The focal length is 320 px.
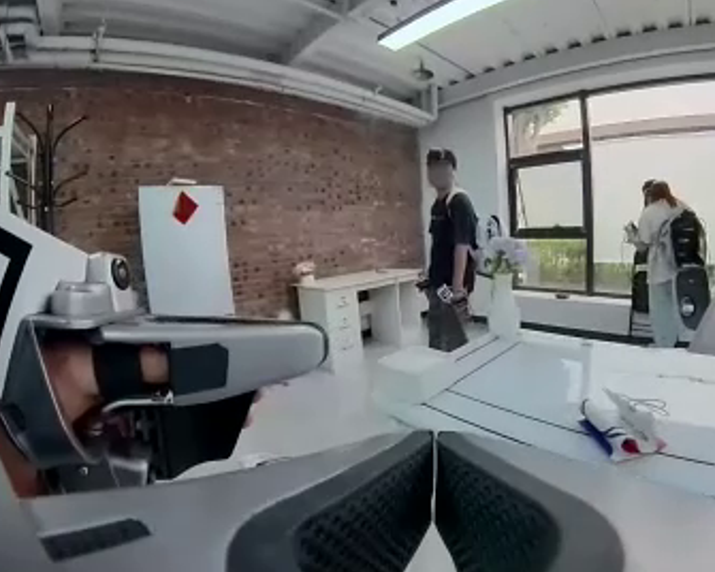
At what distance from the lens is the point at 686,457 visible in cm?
28.3

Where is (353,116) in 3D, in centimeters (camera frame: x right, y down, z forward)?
(-10.3, -183.1, 331.1)

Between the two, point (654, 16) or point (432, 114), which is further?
point (432, 114)

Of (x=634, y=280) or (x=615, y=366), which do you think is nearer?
(x=615, y=366)

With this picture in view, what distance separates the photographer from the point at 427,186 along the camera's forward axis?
13.004ft

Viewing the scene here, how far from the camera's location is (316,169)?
123.79 inches

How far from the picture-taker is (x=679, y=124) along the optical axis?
182.5cm

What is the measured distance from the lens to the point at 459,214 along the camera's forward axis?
172.7cm

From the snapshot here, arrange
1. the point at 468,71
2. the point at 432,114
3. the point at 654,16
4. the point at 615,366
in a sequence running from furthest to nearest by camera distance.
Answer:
the point at 432,114 > the point at 468,71 > the point at 654,16 > the point at 615,366

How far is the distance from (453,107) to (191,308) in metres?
3.46

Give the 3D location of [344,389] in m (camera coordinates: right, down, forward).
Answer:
(-0.114, 0.789, 2.455)

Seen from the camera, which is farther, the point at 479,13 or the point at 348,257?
the point at 348,257

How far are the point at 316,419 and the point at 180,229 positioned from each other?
146.1 centimetres

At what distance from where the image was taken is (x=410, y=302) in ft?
11.04

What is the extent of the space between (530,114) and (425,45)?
142.6 cm

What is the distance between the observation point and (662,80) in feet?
5.97

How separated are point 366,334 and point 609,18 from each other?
3.87 m

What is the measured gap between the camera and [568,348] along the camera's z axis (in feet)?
2.46

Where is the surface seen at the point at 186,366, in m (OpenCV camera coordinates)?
(-0.075, 0.034, 0.138)

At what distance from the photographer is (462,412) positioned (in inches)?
22.28

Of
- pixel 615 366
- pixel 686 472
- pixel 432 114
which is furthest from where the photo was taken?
pixel 432 114

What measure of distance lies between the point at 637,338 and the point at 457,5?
3.04 metres

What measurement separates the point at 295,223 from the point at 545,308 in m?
2.66
